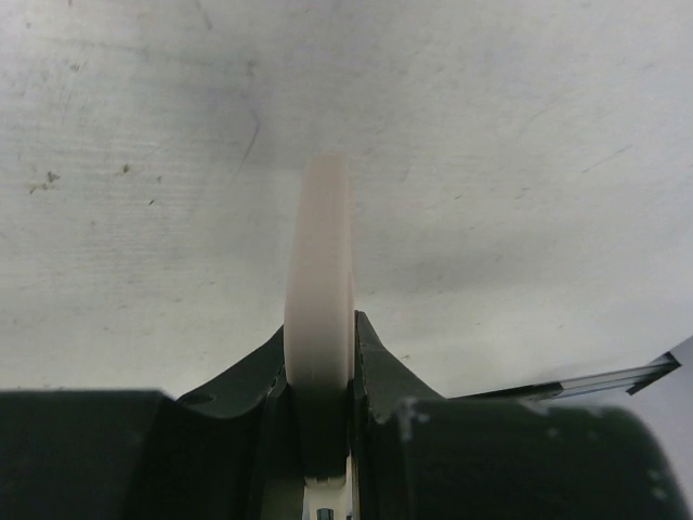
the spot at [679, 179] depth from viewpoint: 24.6 cm
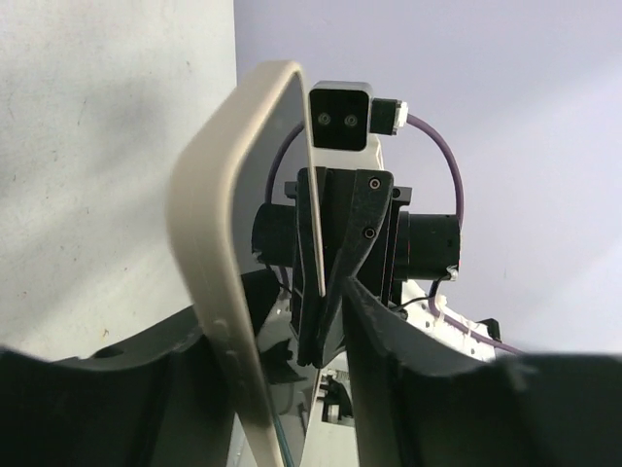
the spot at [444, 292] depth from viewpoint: 84.0 cm
